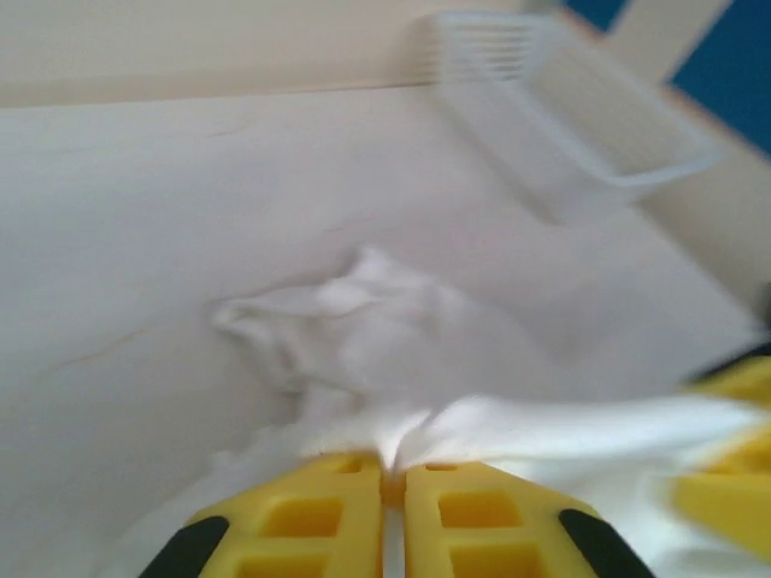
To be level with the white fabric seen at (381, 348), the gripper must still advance 10 in.
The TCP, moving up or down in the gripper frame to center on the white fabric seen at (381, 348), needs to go 6 in down.
